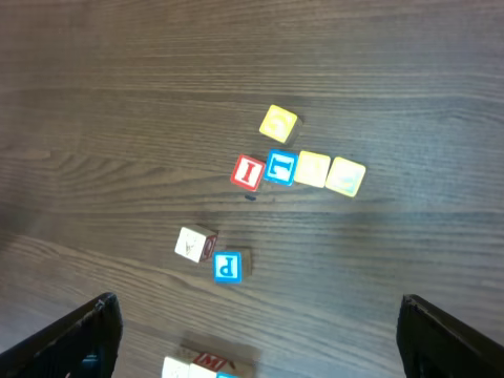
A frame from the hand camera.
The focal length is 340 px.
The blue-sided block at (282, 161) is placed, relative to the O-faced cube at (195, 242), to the right in this shot.
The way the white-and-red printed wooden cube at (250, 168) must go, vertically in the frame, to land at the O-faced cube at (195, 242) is down.
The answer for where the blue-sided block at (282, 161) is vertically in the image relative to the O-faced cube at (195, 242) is up.
